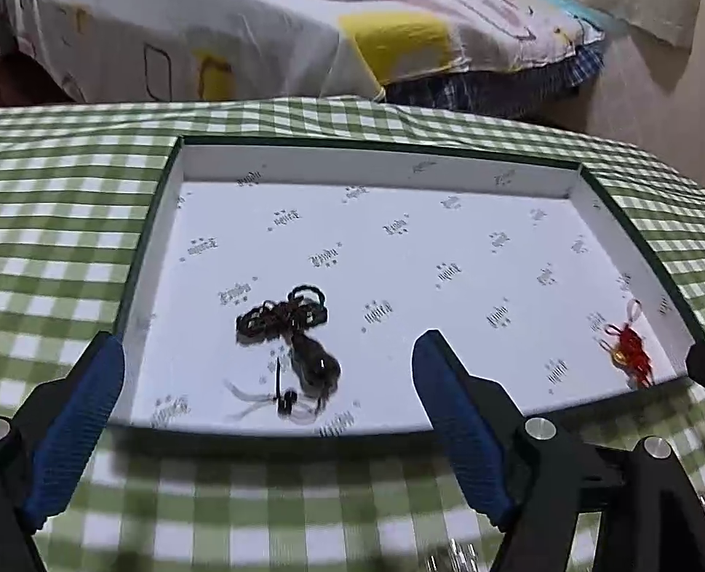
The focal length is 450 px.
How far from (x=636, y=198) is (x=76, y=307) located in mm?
489

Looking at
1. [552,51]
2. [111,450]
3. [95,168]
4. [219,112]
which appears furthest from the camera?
[552,51]

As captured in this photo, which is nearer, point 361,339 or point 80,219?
point 361,339

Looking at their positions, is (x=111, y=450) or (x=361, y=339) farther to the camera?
(x=361, y=339)

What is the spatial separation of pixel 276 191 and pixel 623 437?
272 mm

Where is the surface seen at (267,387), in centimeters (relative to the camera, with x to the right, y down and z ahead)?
(-3.7, 4.6, 19.8)

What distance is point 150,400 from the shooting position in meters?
0.180

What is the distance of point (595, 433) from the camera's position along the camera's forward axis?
0.677 feet

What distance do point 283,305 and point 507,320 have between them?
12.9 centimetres

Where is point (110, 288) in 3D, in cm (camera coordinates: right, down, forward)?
(-13.0, 0.5, 21.8)

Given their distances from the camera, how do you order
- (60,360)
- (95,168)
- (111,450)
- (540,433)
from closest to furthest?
(540,433) → (111,450) → (60,360) → (95,168)

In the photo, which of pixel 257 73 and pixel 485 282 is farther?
pixel 257 73

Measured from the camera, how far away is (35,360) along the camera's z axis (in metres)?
0.177

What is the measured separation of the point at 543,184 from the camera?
0.348 meters

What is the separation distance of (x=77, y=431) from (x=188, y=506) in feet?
0.317

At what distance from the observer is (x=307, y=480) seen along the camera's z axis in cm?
17.3

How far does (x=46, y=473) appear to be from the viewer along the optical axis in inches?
2.41

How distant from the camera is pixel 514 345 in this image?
0.788 feet

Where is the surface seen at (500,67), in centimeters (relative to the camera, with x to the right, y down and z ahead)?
(29.8, -39.7, 75.0)

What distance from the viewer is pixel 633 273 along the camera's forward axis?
0.945 ft

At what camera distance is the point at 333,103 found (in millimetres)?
429

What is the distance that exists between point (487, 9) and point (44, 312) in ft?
3.500

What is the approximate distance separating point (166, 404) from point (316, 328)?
84 mm
